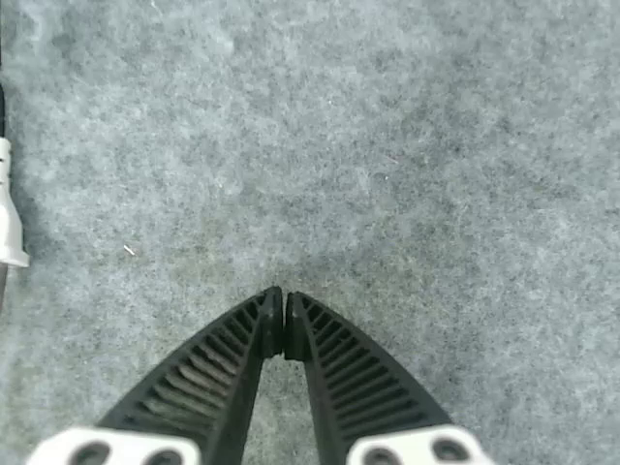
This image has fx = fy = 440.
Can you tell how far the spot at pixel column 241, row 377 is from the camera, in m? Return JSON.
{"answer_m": 0.094}
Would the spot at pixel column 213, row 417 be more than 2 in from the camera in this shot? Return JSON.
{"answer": true}
